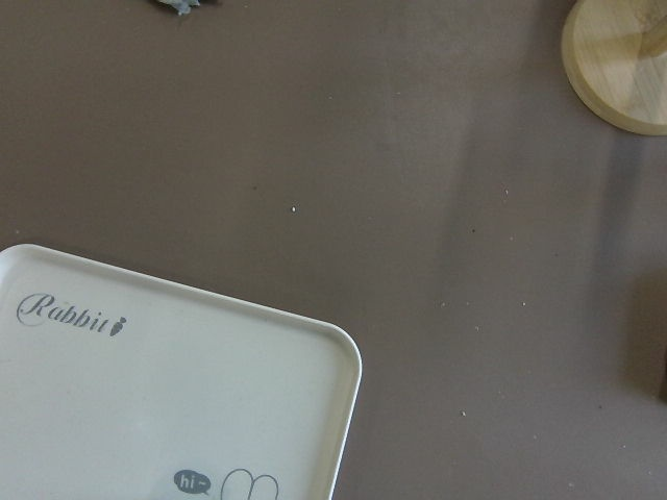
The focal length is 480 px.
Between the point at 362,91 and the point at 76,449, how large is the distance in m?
0.366

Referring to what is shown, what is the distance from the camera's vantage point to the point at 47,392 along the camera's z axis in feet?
1.220

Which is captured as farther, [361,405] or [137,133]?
[137,133]

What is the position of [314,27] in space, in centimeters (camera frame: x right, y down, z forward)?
(-1.8, -19.5, 42.4)

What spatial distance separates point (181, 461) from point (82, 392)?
9.4cm

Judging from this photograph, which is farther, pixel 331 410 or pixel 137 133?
pixel 137 133

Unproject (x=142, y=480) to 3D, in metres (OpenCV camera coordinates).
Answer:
(-0.145, 0.175, 0.362)

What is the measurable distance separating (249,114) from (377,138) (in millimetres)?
111

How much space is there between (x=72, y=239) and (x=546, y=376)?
0.395 meters

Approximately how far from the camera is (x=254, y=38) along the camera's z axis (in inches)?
16.64

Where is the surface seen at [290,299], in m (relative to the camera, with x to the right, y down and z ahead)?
(-0.036, 0.041, 0.386)

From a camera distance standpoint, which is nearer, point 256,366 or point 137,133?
point 256,366

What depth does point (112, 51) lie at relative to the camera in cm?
42.0

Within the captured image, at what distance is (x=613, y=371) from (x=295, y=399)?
0.819ft

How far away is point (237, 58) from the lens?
0.419m

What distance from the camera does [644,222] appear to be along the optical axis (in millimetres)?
396

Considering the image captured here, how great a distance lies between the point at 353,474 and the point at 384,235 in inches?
7.31

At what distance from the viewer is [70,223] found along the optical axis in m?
0.395

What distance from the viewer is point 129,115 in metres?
0.411

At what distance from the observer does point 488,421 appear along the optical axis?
371mm

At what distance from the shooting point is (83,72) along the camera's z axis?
41.7 cm
